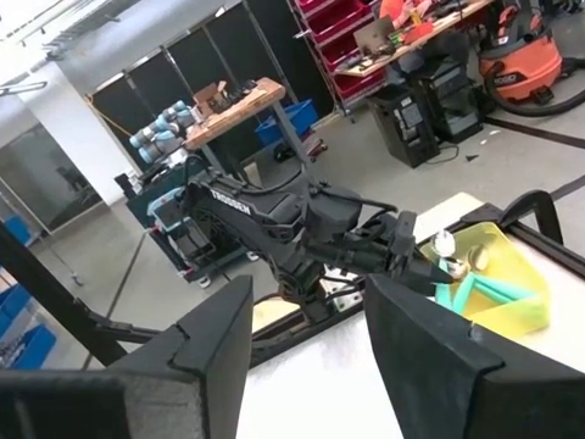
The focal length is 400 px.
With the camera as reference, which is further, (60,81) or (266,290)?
(60,81)

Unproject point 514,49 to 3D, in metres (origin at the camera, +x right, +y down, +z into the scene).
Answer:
(1.500, -1.151, 2.743)

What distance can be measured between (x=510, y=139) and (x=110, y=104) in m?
4.19

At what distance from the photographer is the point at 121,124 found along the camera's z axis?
4673mm

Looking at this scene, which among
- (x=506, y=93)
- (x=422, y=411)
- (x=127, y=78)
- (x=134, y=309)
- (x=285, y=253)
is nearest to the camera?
(x=422, y=411)

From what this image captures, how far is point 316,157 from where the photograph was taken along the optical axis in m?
4.25

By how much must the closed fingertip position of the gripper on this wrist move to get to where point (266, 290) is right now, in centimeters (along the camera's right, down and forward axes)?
(-18.0, 44.8, 246.4)

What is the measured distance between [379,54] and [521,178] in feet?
4.75

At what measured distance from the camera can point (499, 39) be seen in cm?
281.4

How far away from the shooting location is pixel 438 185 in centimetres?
262.3

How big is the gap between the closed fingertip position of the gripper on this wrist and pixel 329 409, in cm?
55.2

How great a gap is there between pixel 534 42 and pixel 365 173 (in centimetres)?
143.3

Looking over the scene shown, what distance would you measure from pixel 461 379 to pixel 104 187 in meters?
5.78

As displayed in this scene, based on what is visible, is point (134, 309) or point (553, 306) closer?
point (553, 306)

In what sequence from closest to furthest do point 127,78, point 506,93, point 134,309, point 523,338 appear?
point 523,338
point 506,93
point 134,309
point 127,78

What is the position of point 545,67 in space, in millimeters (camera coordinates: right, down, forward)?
(1716, -1032, 2769)

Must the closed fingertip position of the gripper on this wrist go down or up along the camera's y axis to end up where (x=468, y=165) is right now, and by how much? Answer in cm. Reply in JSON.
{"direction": "up", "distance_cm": 37.4}

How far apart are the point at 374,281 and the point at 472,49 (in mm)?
3414

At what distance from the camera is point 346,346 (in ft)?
2.21

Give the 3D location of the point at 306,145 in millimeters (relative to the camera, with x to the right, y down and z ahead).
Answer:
(141, -783, 4220)

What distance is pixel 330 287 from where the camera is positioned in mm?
780

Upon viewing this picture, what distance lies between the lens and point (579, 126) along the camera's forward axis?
241.0cm

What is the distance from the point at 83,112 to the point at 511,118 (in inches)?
186.31

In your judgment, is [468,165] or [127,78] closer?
[468,165]

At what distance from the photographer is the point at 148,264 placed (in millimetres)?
3993

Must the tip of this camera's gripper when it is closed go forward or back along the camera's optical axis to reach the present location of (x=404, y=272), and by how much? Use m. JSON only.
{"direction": "forward", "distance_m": 0.427}

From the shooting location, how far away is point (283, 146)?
11.919 feet
